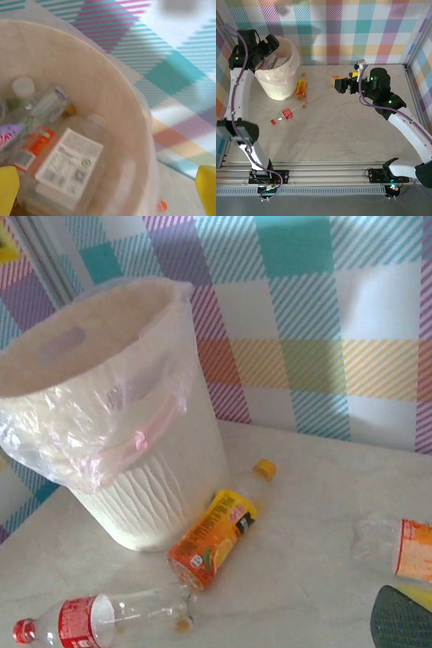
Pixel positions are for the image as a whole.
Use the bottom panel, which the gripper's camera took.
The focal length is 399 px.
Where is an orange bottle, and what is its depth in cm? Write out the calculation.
Location: (214, 538)
Endpoints: (208, 508), (243, 534)
Size in pixels = √((243 - 208)² + (534 - 508)²) = 44 px
True size ≈ 5.6 cm
Distance from the camera = focal length × true size / size in pixels = 399 × 5.6 / 44 = 50.8 cm
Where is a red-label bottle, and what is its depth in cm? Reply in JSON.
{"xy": [97, 619], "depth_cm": 46.4}
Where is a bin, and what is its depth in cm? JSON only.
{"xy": [153, 489], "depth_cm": 48.7}
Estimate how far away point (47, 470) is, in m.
0.44
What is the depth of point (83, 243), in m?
0.67
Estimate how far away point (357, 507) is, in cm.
51.0
